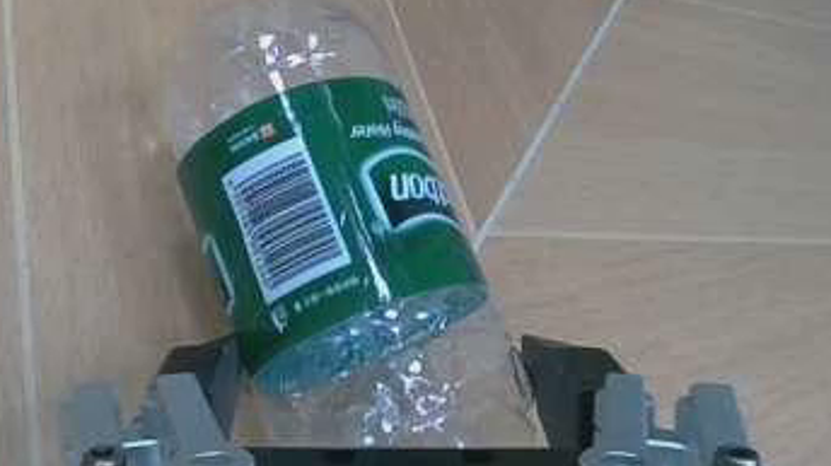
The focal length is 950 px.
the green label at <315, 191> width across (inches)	2.1
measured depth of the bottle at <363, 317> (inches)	7.4
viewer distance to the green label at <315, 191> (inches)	7.8
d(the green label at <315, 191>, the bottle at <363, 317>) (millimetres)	29
